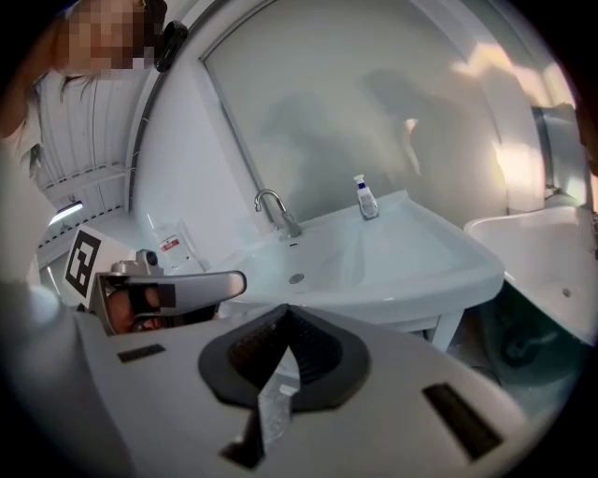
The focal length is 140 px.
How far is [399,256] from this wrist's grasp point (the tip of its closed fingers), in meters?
0.254

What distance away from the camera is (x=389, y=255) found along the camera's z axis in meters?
0.261

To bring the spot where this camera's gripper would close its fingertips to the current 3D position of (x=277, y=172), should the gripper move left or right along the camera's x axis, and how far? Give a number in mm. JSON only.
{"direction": "left", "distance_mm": 93}

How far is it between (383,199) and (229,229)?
906 millimetres

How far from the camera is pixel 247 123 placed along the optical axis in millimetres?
699

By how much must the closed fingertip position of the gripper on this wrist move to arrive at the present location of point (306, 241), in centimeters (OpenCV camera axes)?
(5.0, -4.3, 46.1)

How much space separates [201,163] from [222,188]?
0.869 ft

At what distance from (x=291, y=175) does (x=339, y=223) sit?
1.301 feet

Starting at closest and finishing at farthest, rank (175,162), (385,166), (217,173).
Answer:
(385,166)
(217,173)
(175,162)

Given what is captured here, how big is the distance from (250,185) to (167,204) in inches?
45.42

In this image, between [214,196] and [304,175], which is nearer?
[304,175]

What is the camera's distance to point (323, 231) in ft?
1.884

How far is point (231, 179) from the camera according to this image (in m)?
0.743

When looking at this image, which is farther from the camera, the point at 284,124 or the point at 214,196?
the point at 214,196

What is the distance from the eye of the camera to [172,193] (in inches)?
42.00

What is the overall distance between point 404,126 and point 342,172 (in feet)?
1.214

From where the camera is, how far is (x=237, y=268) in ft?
1.996

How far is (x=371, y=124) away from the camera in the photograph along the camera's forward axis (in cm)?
49.6

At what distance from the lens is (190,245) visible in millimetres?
1252

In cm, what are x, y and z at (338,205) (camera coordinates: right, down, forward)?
(22.7, -17.4, 71.4)

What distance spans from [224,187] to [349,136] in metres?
0.743

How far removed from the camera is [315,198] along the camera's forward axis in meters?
0.746

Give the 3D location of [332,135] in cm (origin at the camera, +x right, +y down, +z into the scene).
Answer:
(17.8, -49.9, 58.4)

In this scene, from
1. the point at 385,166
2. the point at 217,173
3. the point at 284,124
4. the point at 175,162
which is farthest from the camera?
the point at 175,162

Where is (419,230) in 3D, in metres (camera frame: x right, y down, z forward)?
(0.300, -0.021, 0.279)

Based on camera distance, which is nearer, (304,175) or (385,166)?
(385,166)
